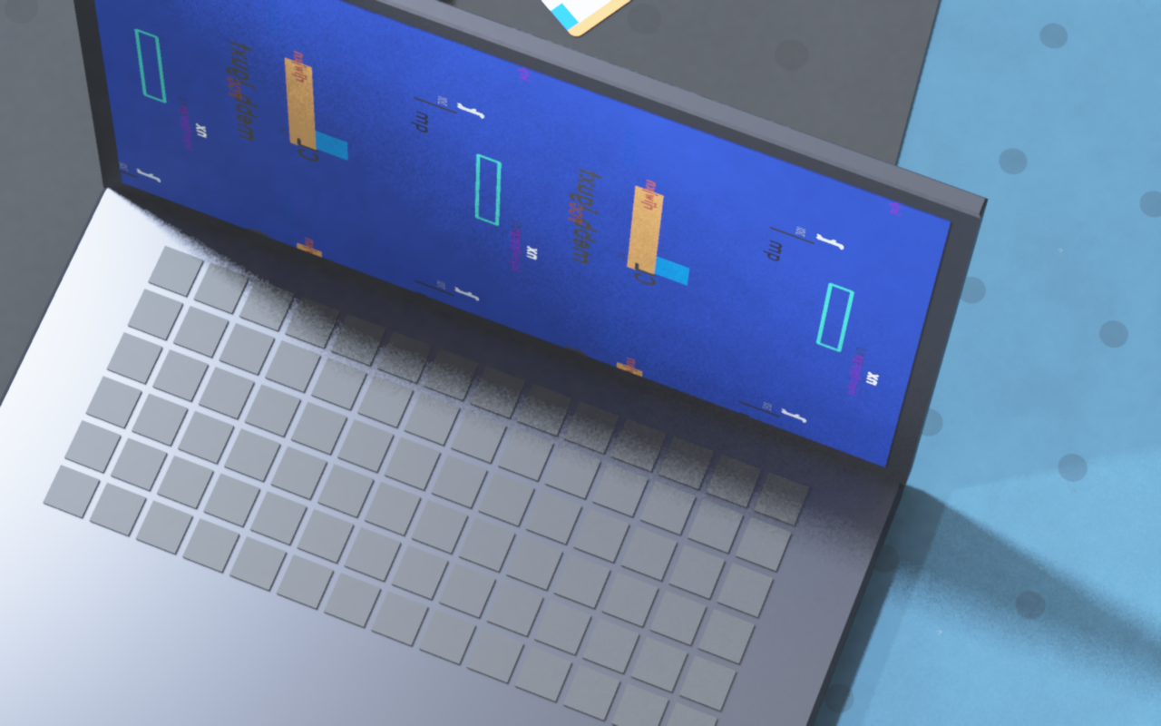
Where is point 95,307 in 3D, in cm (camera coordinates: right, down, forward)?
(-18.4, -2.1, 133.7)

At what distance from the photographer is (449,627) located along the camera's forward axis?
129.1cm

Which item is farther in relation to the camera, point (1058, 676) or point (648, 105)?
point (1058, 676)

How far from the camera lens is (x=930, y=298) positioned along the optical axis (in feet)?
3.891

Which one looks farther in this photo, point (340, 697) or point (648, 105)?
point (340, 697)

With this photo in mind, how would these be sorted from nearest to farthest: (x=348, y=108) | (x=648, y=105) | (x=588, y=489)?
1. (x=648, y=105)
2. (x=348, y=108)
3. (x=588, y=489)

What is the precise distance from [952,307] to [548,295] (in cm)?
17.2

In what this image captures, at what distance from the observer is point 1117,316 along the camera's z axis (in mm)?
1346

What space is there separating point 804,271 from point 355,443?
20.6 cm

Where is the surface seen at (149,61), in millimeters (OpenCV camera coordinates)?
(-154, -108, 1256)

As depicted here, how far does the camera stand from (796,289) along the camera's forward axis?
1.216m

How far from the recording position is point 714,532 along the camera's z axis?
1.302 meters

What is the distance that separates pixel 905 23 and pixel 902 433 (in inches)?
7.68

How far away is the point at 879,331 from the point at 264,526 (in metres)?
0.248

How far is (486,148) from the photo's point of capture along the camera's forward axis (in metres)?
1.216

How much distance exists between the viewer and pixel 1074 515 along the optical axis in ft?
4.326

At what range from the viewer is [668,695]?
1.282 meters
